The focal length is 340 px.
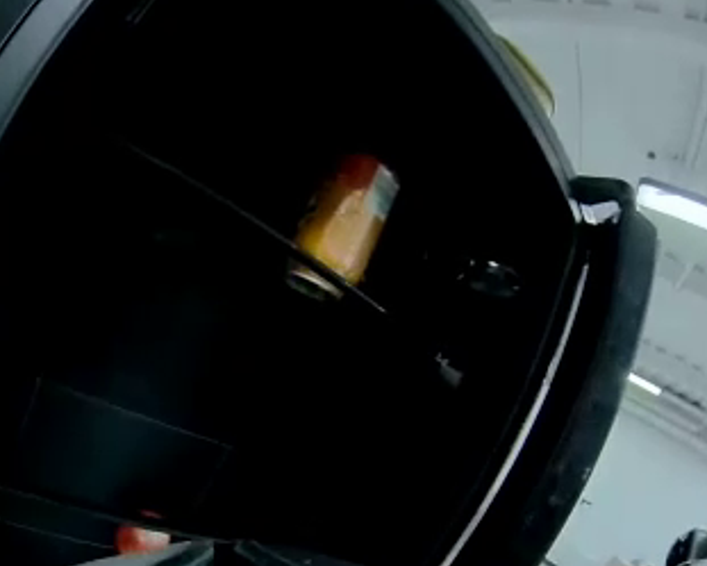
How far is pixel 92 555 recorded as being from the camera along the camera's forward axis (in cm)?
26.6

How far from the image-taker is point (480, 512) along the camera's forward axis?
0.22 m

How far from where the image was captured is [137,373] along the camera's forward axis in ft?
1.10

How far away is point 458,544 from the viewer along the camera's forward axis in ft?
0.70

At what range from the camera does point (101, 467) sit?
0.30 meters

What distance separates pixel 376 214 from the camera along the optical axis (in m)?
0.28

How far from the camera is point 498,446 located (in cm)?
23.7
